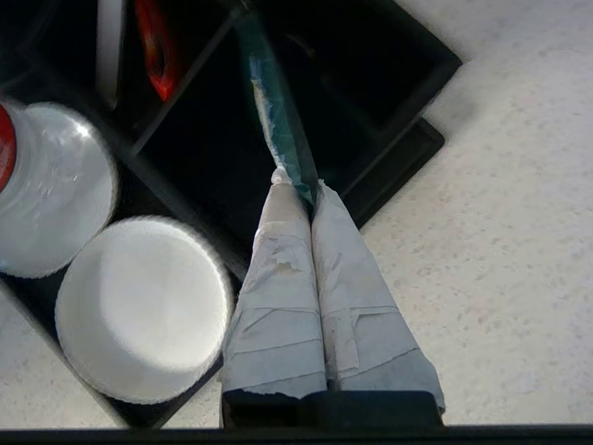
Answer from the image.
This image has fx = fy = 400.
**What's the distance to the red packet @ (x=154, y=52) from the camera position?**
188 mm.

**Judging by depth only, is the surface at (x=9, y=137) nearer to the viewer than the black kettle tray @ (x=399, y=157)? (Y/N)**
Y.

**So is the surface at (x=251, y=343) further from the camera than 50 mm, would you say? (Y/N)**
Y.

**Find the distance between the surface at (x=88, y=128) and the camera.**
226 mm.

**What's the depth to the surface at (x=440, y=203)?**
245 mm.

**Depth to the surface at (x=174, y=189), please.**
185 mm.

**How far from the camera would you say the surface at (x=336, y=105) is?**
243 mm.

